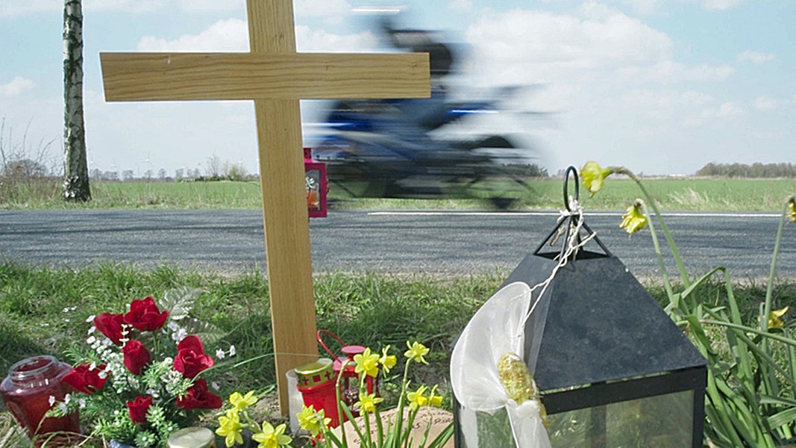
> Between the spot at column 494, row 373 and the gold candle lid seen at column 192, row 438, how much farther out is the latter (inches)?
10.0 in
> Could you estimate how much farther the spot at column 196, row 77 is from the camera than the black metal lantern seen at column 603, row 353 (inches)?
18.4 in
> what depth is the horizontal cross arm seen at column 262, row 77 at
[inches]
47.0 in
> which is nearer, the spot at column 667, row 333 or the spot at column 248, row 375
The spot at column 667, row 333
